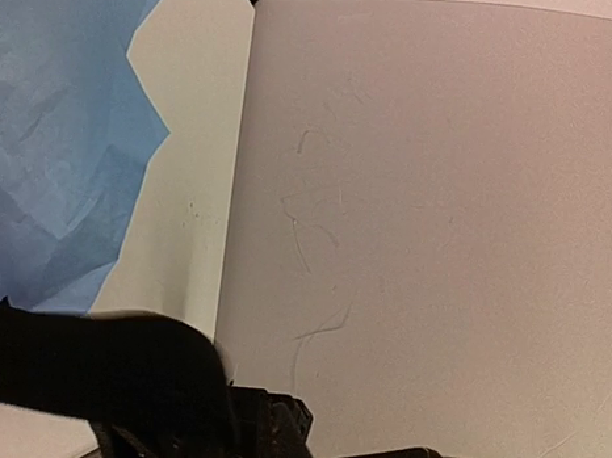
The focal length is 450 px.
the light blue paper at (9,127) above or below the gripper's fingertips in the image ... above
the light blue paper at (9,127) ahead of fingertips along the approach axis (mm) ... 180
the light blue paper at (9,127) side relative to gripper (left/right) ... left
